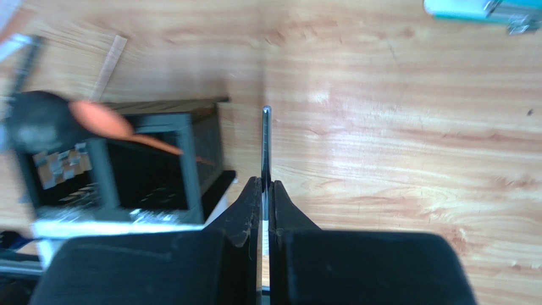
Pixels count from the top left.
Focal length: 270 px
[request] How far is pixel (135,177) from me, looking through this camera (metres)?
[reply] about 0.288 m
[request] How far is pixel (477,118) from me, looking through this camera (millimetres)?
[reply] about 315 mm
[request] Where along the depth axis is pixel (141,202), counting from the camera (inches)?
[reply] about 10.8 in
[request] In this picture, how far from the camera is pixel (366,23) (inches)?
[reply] about 12.0 in
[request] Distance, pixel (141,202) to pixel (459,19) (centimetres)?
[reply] about 38.6 cm
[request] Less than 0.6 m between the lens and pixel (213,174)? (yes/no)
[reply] yes
